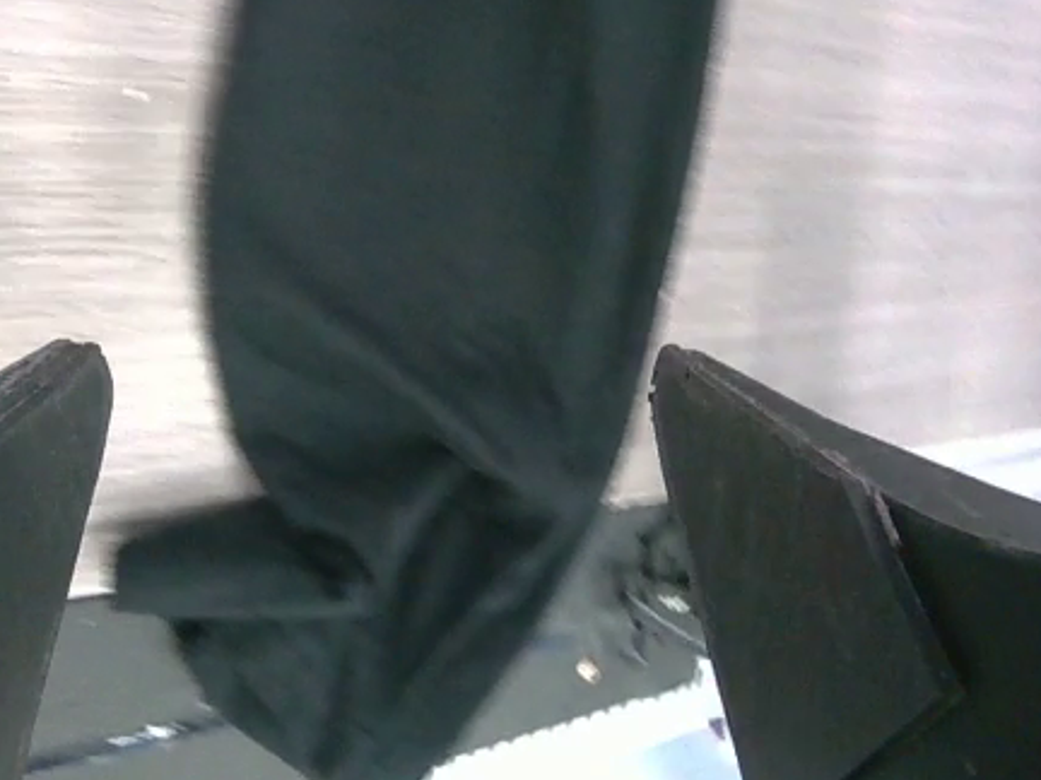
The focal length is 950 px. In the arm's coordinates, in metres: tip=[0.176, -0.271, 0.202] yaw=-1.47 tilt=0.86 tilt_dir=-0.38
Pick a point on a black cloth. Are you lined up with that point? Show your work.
Black cloth: at (459, 109)
Going straight down, the gripper lands at: (110, 246)
Offset right in the image ≈ 0.130 m
Offset up in the image ≈ 0.046 m
Image right, in the arm's axes = (cos(yaw), sin(yaw)) = (cos(-1.47), sin(-1.47)) = (0.101, -0.995)
Image up, in the arm's axes = (-sin(yaw), cos(yaw)) = (0.995, 0.101)
Move = offset right × image right + offset up × image up = 0.130 × (0.101, -0.995) + 0.046 × (0.995, 0.101) = (0.059, -0.125) m
New position = tip + move = (0.176, -0.271) + (0.059, -0.125) = (0.235, -0.396) m
Length of the move = √(0.059² + (-0.125)²) = 0.138 m
Lined up (within 0.02 m)? 0.138 ≥ 0.02, so no
